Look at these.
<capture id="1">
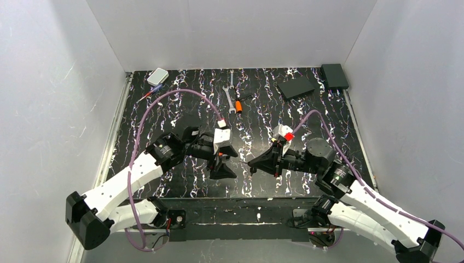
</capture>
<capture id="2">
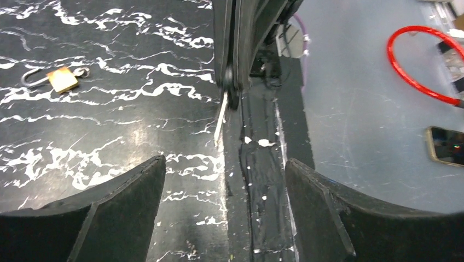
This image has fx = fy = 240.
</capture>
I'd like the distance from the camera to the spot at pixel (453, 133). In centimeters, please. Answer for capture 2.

47.7 centimeters

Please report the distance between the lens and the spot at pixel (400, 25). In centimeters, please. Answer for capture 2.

57.6 centimeters

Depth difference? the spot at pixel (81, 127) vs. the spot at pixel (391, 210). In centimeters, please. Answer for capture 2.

28.4 centimeters

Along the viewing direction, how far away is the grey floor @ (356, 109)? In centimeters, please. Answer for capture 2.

46.1 centimeters

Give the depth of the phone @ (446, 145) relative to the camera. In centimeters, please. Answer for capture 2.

46.4 centimeters

